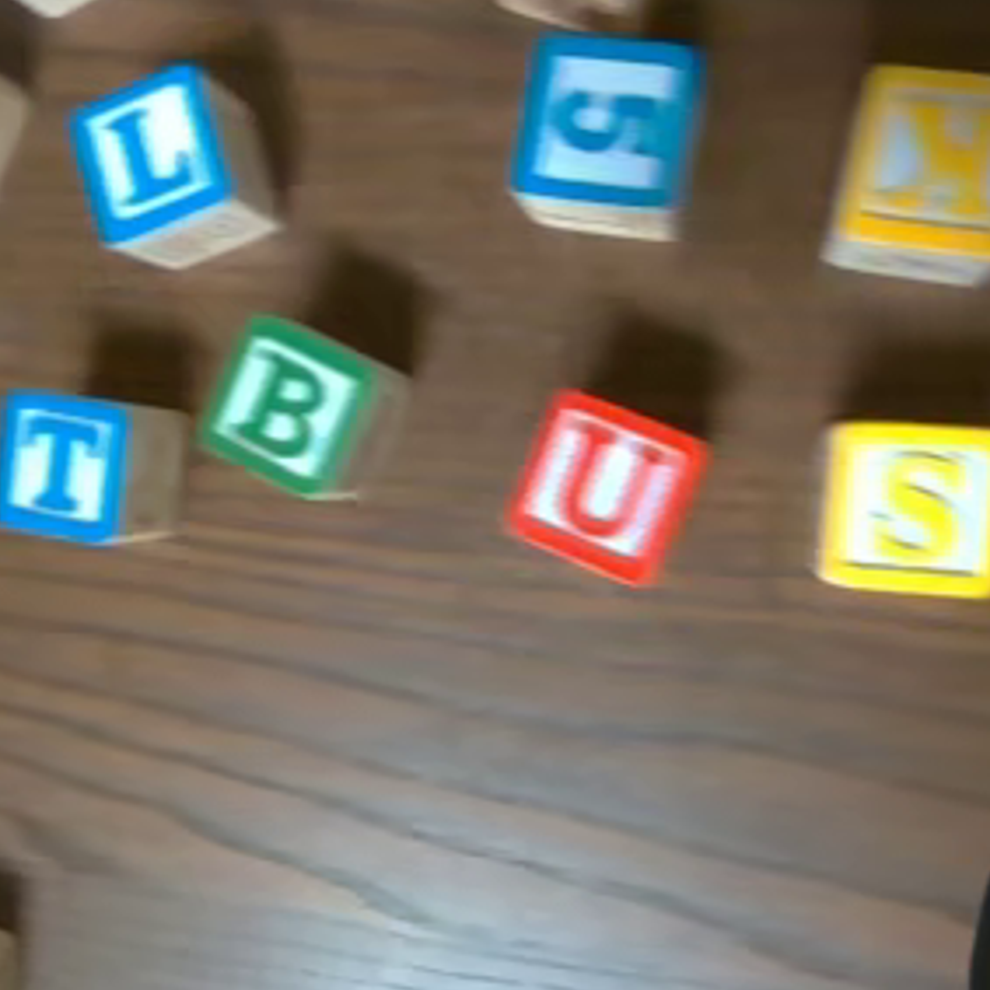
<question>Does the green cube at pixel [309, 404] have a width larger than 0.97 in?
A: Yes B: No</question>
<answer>A</answer>
